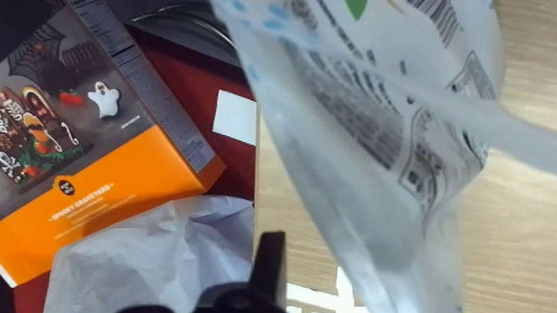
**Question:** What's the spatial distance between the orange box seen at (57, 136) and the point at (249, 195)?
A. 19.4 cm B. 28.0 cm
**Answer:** A

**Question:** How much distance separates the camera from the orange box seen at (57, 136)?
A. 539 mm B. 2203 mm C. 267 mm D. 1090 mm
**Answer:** A

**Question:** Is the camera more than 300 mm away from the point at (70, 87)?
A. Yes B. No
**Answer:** A

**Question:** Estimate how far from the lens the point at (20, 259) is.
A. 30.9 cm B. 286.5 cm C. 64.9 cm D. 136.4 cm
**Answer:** C

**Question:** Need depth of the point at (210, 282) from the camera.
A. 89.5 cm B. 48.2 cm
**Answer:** B

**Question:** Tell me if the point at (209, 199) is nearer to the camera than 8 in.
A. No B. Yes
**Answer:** A

